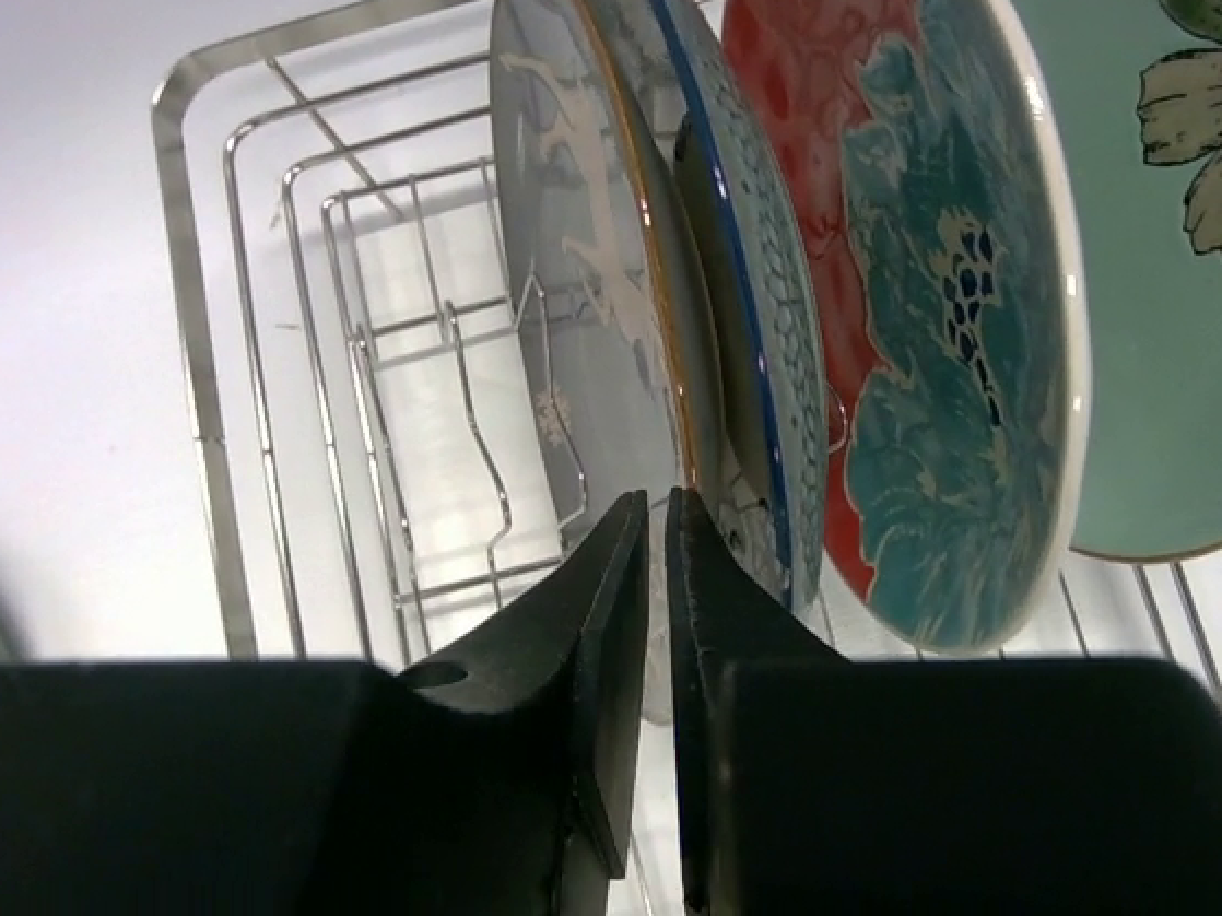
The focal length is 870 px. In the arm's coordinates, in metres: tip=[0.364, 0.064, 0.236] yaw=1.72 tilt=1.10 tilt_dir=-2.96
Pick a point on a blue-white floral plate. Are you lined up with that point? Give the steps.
Blue-white floral plate: pixel (663, 40)
Going straight down, the gripper lands at: (717, 561)
Error right in the image ≈ 0.001 m
Error up in the image ≈ 0.090 m
Image right, in the arm's axes = (cos(yaw), sin(yaw)) = (cos(1.72), sin(1.72)) = (-0.149, 0.989)
Image up, in the arm's axes = (-sin(yaw), cos(yaw)) = (-0.989, -0.149)
Move = error right × image right + error up × image up = 0.001 × (-0.149, 0.989) + 0.090 × (-0.989, -0.149) = (-0.089, -0.012) m
Target = tip + move = (0.364, 0.064) + (-0.089, -0.012) = (0.275, 0.052) m
Length of the move = √((-0.089)² + (-0.012)²) = 0.090 m
Lined up (within 0.02 m)? 0.090 ≥ 0.02, so no
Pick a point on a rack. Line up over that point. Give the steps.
Rack: pixel (366, 418)
Going straight down, the gripper lands at: (717, 561)
Error right in the image ≈ -0.149 m
Error up in the image ≈ 0.062 m
Image right, in the arm's axes = (cos(yaw), sin(yaw)) = (cos(1.72), sin(1.72)) = (-0.149, 0.989)
Image up, in the arm's axes = (-sin(yaw), cos(yaw)) = (-0.989, -0.149)
Move = error right × image right + error up × image up = -0.149 × (-0.149, 0.989) + 0.062 × (-0.989, -0.149) = (-0.039, -0.157) m
Target = tip + move = (0.364, 0.064) + (-0.039, -0.157) = (0.325, -0.093) m
Length of the move = √((-0.039)² + (-0.157)²) = 0.162 m
Lined up before moving (within 0.02 m)? 0.162 ≥ 0.02, so no
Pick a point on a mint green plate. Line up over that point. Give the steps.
Mint green plate: pixel (1201, 25)
Going straight down, the gripper lands at: (717, 561)
Error right in the image ≈ 0.129 m
Error up in the image ≈ 0.120 m
Image right, in the arm's axes = (cos(yaw), sin(yaw)) = (cos(1.72), sin(1.72)) = (-0.149, 0.989)
Image up, in the arm's axes = (-sin(yaw), cos(yaw)) = (-0.989, -0.149)
Move = error right × image right + error up × image up = 0.129 × (-0.149, 0.989) + 0.120 × (-0.989, -0.149) = (-0.138, 0.110) m
Target = tip + move = (0.364, 0.064) + (-0.138, 0.110) = (0.226, 0.174) m
Length of the move = √((-0.138)² + 0.110²) = 0.176 m
Lined up before moving (within 0.02 m)? 0.176 ≥ 0.02, so no
